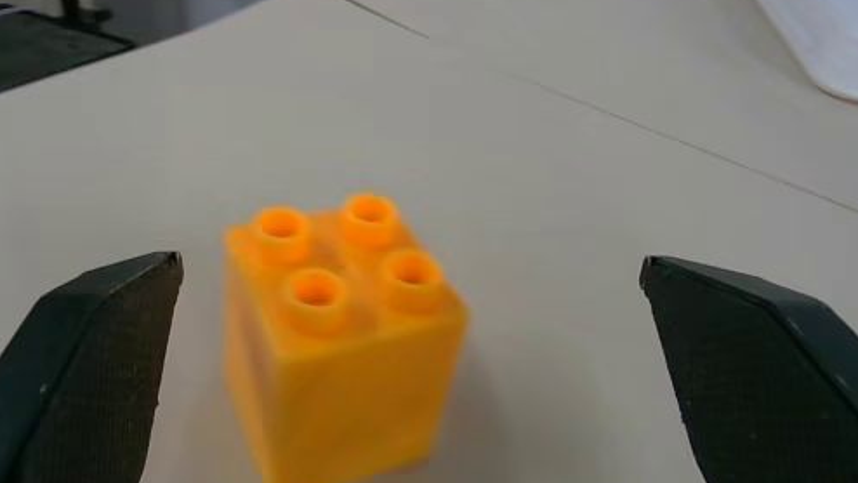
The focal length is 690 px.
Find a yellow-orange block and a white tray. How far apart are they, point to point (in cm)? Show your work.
Yellow-orange block: pixel (341, 348), depth ~ 10.4 cm
White tray: pixel (851, 23), depth ~ 31.3 cm
Difference in the image plane ~ 25.4 cm
Depth difference = 31.3 - 10.4 = 20.9 cm
Straight-line distance = sqrt(difference in the image plane**2 + depth difference**2) = sqrt(25.4**2 + 20.9**2) = 32.9 cm
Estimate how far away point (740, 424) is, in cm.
7.6
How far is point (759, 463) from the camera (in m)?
0.072
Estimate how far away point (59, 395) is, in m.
0.063
